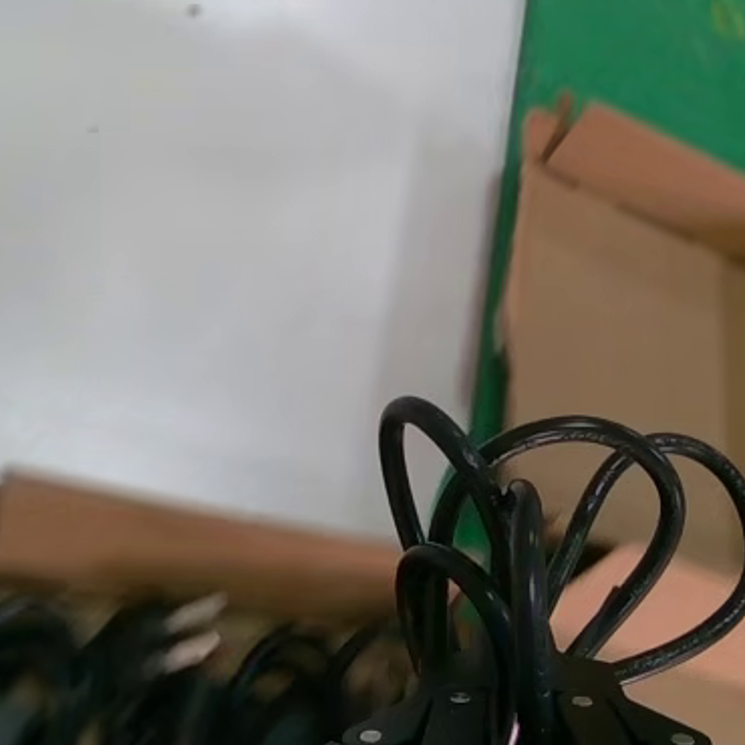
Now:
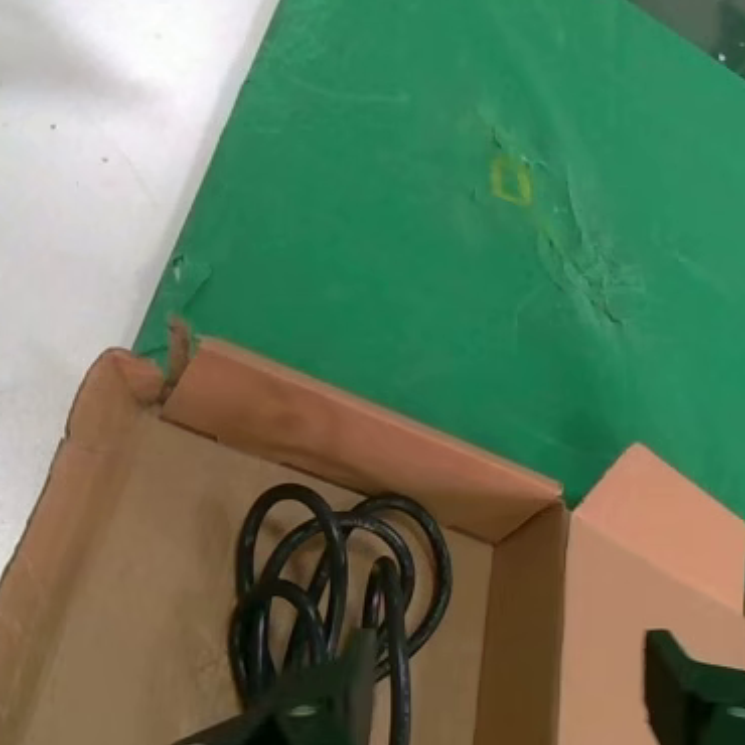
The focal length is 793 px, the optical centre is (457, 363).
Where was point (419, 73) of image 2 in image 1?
out of view
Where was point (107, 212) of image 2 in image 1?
[474, 40]
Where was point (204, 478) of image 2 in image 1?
[574, 211]
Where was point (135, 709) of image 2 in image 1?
[566, 343]
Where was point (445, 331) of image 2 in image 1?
[702, 127]
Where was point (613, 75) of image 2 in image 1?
out of view
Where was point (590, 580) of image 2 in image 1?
out of view
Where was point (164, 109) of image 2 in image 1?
out of view
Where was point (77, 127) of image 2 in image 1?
out of view
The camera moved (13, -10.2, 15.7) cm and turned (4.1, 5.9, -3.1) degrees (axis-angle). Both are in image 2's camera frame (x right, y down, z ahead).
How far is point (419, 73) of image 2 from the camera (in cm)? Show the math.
Match in image 1: out of view, so can't triangulate
Estimated depth ≈ 51.4 cm
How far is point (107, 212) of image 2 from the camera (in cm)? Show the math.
Match in image 1: (474, 40)
Lens distortion: small
With the camera's turn undone = (474, 40) rotated by (-4.1, -5.9, 3.1) degrees = (408, 103)
Shift in x = 408 − 107 = 301 px
Pixels from centre = 408 − 457 = -49 px
Depth = (focal length × move right − pixels from centre × move ahead) / shift = (793 × 13 − (-49) × 15.7) / 301 = (10309 − (-769.3)) / 301 = 11078.3 / 301 = 36.8 cm
